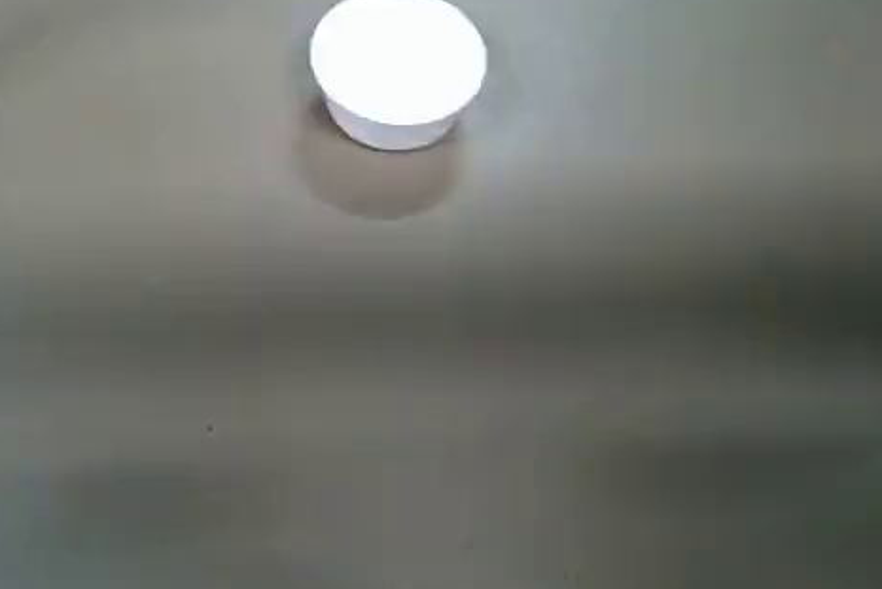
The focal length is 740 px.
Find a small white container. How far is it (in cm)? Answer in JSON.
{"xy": [396, 53], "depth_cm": 51.2}
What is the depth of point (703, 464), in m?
0.459
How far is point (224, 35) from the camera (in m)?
0.566
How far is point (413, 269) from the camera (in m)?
0.500
